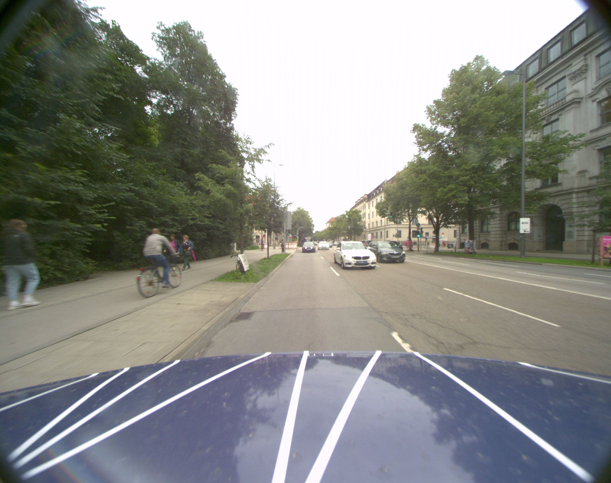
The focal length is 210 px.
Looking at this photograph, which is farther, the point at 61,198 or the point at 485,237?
the point at 485,237

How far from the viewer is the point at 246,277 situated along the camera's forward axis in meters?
8.60

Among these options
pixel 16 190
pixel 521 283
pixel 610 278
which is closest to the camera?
pixel 16 190

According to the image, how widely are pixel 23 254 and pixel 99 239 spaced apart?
704cm

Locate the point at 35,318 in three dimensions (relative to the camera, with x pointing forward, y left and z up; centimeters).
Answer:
(417, 527, -144)

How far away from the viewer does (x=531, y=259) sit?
19465 millimetres

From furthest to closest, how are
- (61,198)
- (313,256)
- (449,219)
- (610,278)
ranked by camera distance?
(449,219)
(313,256)
(610,278)
(61,198)

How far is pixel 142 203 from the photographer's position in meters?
9.92

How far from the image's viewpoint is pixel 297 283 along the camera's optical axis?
8.86 m

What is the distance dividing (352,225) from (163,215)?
6889cm

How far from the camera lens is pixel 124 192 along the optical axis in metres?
10.5

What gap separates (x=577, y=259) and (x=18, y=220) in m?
33.8

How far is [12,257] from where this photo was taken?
407cm

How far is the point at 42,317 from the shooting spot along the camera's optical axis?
14.0 feet

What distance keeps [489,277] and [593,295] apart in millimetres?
3351

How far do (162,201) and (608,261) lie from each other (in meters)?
24.3

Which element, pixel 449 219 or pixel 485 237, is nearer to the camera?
pixel 449 219

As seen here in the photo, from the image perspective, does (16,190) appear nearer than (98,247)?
Yes

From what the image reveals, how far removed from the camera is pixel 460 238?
118 ft

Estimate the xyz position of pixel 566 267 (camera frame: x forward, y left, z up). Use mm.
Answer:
(13741, -16631, -1478)

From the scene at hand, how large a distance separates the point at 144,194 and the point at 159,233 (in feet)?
6.67

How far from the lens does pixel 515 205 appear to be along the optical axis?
2276 cm

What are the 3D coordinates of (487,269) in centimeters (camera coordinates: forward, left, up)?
(1361, -1147, -161)
